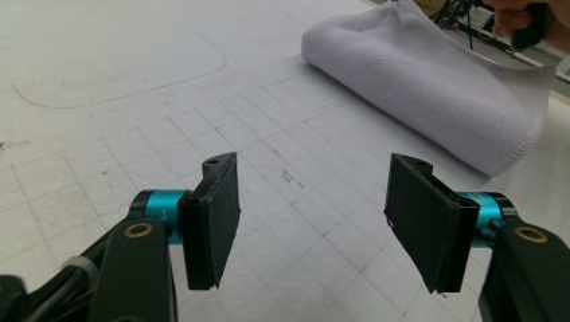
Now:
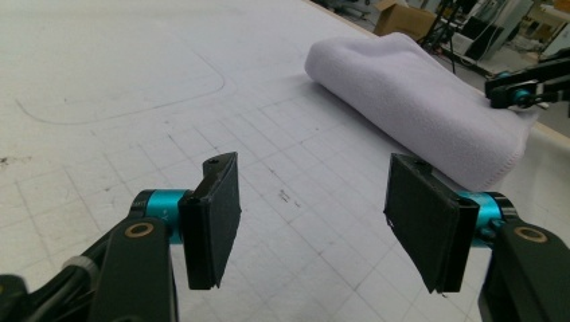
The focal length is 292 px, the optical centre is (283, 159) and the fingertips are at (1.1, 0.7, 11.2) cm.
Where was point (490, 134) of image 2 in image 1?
[499, 120]
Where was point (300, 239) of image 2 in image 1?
[304, 220]
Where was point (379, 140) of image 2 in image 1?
[387, 119]
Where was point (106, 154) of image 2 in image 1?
[104, 138]
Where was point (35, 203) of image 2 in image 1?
[32, 187]
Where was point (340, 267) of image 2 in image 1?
[346, 249]
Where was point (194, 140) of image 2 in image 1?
[194, 121]
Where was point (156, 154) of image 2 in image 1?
[155, 137]
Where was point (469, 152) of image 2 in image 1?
[479, 137]
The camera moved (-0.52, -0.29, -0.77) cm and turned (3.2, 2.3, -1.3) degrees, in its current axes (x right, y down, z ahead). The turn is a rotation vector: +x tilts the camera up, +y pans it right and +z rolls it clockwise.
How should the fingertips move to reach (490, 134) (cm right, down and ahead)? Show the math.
Same point in image 1: (499, 120)
Lens distortion: small
Corrected for the turn = (499, 120) rotated by (-3.2, -2.3, 1.3) degrees = (481, 142)
Parallax in x = 481 - 490 = -9 px, too small to triangulate
Depth ≈ 20.6 cm
Right of the camera = (x - centre x) × depth / focal length = (490 - 283) × 20.6 / 292 = 14.6 cm
Down from the camera = (y - centre y) × depth / focal length = (134 - 159) × 20.6 / 292 = -1.8 cm
Offset = (right, down, depth) - fingertips = (14.6, -1.8, 20.6) - (1.1, 0.7, 11.2) = (13.5, -2.5, 9.4) cm
Would the fingertips close on that exact spot? no
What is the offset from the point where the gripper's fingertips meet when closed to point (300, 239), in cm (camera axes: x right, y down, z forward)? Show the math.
Same point in image 1: (304, 220)
Lens distortion: small
Corrected for the turn = (304, 220) rotated by (-3.2, -2.3, 1.3) degrees = (291, 237)
Parallax in x = 291 - 300 = -9 px, too small to triangulate
Depth ≈ 15.5 cm
Right of the camera = (x - centre x) × depth / focal length = (300 - 283) × 15.5 / 292 = 0.9 cm
Down from the camera = (y - centre y) × depth / focal length = (239 - 159) × 15.5 / 292 = 4.2 cm
Offset = (right, down, depth) - fingertips = (0.9, 4.2, 15.5) - (1.1, 0.7, 11.2) = (-0.2, 3.5, 4.3) cm
Would the fingertips close on that exact spot? no
